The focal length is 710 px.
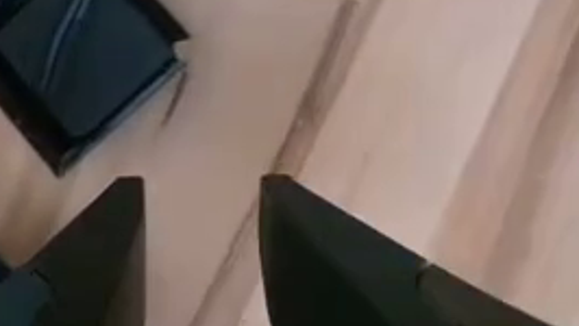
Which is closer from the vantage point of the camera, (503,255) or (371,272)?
(371,272)

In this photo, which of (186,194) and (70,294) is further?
(186,194)

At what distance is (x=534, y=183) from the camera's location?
8.92 inches

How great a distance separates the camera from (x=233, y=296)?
0.232 metres

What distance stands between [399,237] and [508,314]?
0.158 meters

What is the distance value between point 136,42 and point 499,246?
127 millimetres

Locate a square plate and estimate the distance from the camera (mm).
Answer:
(68,40), 222 mm

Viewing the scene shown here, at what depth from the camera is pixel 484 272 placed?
0.756 feet

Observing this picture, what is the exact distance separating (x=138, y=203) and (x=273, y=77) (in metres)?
0.138

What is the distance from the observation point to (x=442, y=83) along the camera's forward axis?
8.76 inches

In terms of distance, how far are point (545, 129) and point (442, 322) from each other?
0.168 m

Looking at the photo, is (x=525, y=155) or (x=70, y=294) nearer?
(x=70, y=294)

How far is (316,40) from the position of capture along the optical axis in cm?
22.2

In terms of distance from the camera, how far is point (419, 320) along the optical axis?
6.9cm

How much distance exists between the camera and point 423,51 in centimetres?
22.1

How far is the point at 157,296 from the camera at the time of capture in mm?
233

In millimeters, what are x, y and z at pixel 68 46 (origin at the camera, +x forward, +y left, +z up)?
(222, 73, 38)

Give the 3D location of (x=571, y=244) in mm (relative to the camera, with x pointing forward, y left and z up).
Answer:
(229, -80, -23)
